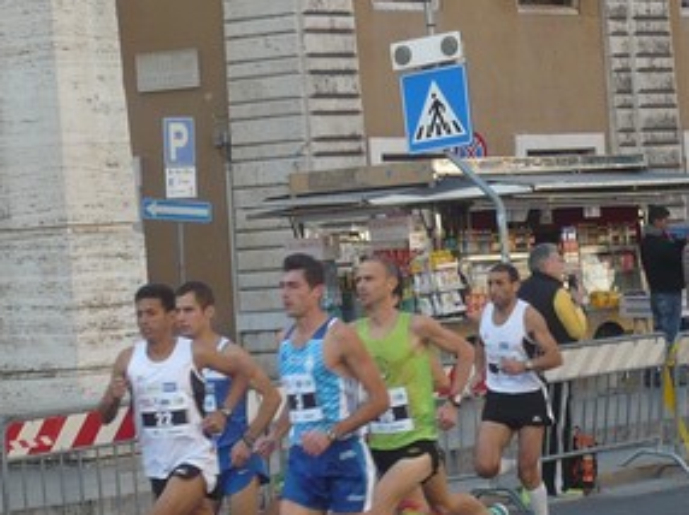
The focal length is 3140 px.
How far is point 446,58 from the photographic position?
86.0ft

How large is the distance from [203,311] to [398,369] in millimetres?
937

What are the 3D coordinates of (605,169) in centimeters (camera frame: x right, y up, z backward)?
(280, 94, -3368)

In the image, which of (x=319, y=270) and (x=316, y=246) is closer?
(x=319, y=270)

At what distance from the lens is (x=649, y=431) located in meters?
24.0

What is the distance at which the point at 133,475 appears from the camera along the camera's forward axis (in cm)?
1956

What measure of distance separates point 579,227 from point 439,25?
5.22 metres

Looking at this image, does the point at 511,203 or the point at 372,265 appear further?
the point at 511,203

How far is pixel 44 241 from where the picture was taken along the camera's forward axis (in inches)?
961

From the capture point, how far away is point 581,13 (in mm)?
39744

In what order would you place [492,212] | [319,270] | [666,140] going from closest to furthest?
[319,270] → [492,212] → [666,140]

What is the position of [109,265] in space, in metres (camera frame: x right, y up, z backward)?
(-1.84, -0.07, -24.51)

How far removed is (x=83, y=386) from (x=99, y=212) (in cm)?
140

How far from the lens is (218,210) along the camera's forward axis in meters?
36.0

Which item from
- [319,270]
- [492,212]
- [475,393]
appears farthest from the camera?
[492,212]

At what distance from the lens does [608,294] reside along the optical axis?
33442mm

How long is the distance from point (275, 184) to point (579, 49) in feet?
19.2

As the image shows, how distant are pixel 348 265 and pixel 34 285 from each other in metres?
7.50

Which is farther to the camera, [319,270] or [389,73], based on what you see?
[389,73]

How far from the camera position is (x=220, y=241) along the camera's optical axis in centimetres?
3610

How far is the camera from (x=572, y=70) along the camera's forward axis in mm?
39545

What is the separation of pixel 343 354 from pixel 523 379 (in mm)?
5070

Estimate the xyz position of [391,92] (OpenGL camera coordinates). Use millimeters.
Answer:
(549, 1928, -36690)
